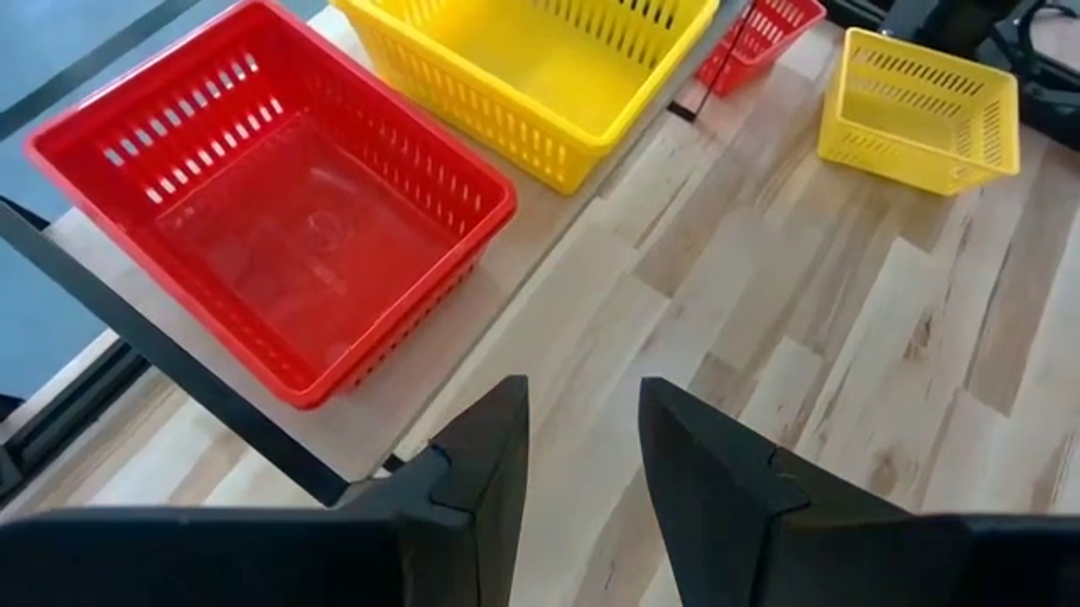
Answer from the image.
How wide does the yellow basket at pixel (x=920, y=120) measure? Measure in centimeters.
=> about 15.8 cm
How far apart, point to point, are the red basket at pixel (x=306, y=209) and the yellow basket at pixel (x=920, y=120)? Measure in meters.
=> about 0.561 m
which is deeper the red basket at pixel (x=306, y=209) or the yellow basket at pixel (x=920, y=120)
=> the yellow basket
